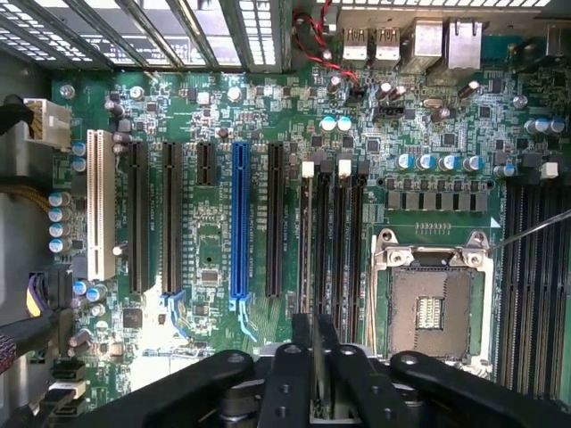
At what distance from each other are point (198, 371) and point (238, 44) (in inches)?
5.75

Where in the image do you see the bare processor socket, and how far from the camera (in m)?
(432, 308), 0.212 m

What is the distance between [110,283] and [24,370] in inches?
2.66

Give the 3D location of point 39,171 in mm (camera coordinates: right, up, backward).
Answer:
(-146, 28, -206)

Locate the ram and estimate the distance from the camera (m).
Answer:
(315, 328), 0.134 m

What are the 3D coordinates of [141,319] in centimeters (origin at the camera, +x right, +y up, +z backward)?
(-8.9, -6.3, -21.6)

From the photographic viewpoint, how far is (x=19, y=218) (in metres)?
0.195

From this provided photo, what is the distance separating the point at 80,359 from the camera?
0.217 meters

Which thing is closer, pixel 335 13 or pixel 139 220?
pixel 335 13

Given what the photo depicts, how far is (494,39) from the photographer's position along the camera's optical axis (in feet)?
0.635

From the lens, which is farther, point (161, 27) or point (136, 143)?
point (136, 143)

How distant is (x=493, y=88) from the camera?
206mm

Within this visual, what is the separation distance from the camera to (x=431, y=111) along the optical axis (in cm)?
20.8

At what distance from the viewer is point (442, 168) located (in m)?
0.209

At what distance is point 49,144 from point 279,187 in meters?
0.132

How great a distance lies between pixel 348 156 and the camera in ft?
0.673

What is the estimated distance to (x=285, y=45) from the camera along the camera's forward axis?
0.562ft

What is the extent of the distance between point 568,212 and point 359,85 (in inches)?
4.60
